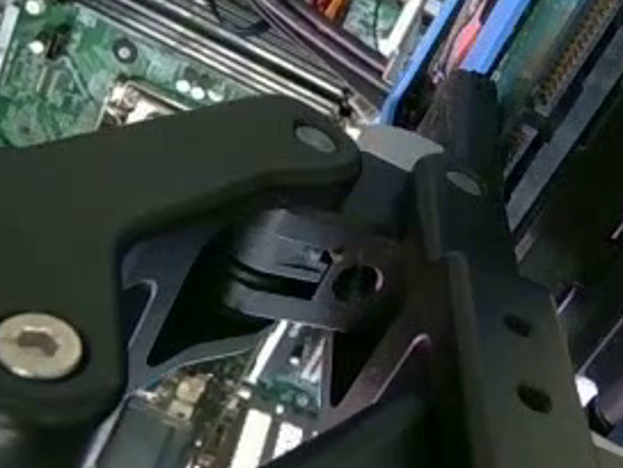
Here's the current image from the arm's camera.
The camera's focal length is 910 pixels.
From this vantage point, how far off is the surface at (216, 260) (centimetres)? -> About 10.9 centimeters from the camera.
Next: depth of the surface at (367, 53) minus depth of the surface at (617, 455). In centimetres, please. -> About 25.9 centimeters further away.
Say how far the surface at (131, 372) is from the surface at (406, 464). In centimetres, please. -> Approximately 3.4 centimeters.
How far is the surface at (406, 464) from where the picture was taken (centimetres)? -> I'd estimate 7.8 centimeters.
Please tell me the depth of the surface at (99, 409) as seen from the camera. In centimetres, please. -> Its depth is about 7.1 centimeters.
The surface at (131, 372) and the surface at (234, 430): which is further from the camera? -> The surface at (234, 430), it's more distant.
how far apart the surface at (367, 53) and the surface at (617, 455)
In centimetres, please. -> They're about 27.4 centimeters apart.
